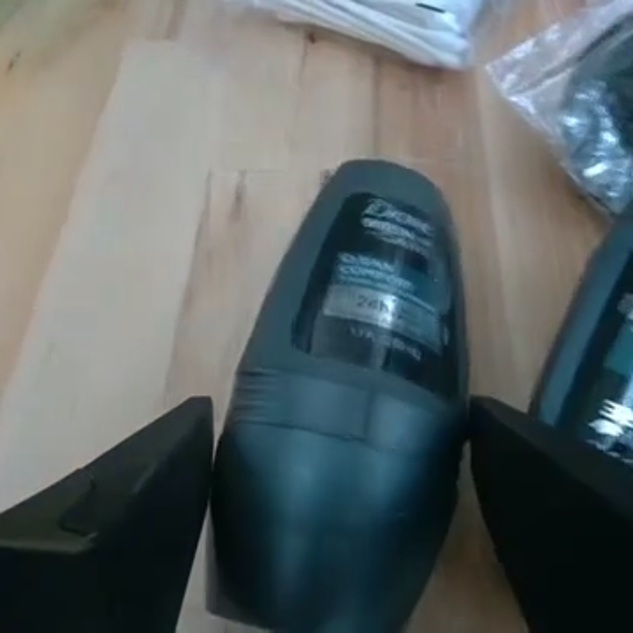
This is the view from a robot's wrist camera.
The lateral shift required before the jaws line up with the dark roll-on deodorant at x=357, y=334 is 0.1 cm right.
